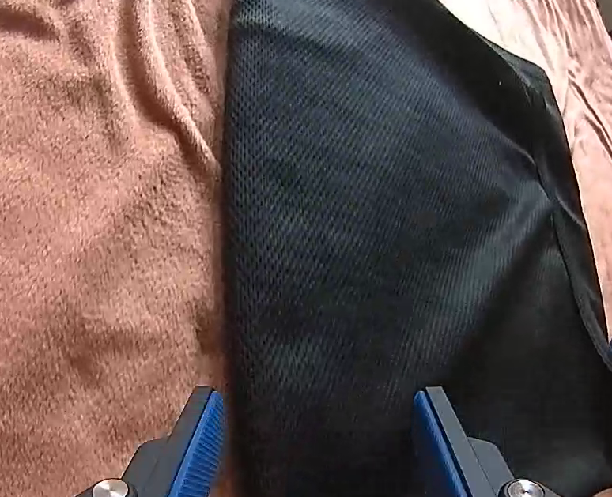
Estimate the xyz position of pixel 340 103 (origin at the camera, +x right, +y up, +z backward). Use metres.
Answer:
(0.013, 0.055, -0.178)

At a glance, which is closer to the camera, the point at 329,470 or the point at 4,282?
the point at 4,282

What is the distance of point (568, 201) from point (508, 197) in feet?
0.224

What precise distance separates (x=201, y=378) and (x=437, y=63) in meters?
0.188

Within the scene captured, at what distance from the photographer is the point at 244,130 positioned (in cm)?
15.5

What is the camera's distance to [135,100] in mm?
146

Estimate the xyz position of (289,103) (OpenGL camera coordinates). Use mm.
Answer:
(-6, 51, -166)

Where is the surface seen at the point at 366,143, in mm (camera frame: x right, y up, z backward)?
(23, 40, -180)

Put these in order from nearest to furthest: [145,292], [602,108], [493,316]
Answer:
1. [145,292]
2. [493,316]
3. [602,108]

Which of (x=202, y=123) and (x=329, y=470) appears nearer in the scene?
(x=329, y=470)

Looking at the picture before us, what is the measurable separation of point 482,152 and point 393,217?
0.080 m

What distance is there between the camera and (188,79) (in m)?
0.159

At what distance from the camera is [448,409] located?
10.4 centimetres

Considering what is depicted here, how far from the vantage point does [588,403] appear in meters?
0.212

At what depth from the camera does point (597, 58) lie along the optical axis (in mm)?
479

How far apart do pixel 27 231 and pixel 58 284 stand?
1.7 cm

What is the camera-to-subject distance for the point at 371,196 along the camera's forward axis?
0.173 metres

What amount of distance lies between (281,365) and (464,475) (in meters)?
0.066

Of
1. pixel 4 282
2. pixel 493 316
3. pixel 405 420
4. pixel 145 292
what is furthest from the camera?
pixel 493 316

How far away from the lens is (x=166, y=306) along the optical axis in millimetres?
131

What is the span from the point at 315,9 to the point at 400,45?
4.8cm

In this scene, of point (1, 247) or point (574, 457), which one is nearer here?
point (1, 247)

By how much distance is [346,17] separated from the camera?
0.198 m
